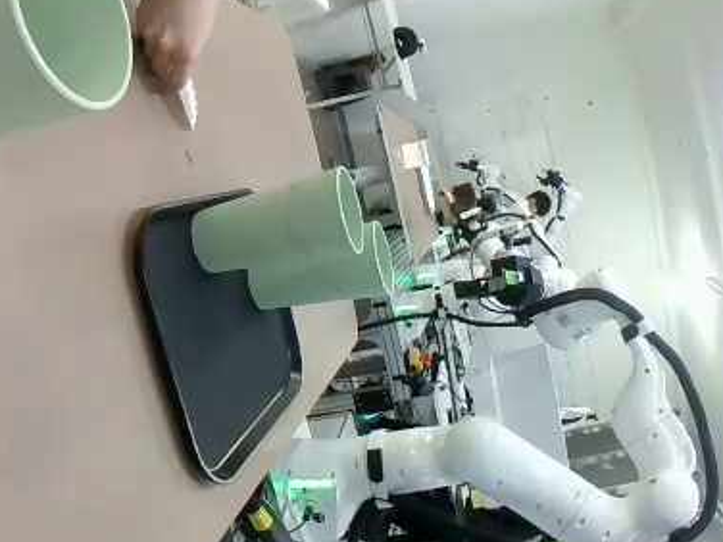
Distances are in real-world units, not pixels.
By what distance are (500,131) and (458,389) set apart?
2548 mm

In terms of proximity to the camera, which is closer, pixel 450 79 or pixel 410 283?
pixel 410 283

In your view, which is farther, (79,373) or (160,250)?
(160,250)

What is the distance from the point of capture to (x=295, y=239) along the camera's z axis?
64.8 cm

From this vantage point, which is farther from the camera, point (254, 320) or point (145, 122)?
point (254, 320)

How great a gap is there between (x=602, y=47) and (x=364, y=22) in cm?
175.4

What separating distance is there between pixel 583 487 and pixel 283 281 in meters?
0.606

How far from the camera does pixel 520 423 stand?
2.613 meters

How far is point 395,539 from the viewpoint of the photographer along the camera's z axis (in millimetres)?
2949

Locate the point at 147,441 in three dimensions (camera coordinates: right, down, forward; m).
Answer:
(-0.168, 0.132, 0.517)

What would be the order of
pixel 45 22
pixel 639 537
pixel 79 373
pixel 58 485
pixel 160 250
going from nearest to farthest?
pixel 45 22
pixel 58 485
pixel 79 373
pixel 160 250
pixel 639 537

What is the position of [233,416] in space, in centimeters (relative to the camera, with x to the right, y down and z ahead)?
(-12.9, 14.6, 68.4)

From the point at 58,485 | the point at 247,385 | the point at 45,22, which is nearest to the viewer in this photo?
the point at 45,22

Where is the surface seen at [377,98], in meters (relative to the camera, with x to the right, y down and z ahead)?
(0.108, -1.107, 4.392)

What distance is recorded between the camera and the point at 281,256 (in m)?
0.669

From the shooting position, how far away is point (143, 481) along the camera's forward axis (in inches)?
19.58

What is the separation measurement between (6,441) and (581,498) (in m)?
0.899

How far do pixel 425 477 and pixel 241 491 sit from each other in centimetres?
49.9

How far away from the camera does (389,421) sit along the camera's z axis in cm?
274.0

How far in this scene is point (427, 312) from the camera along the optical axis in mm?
2502

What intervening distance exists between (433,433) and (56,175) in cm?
81.2

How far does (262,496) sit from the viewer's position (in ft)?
3.155

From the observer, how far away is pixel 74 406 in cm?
43.7
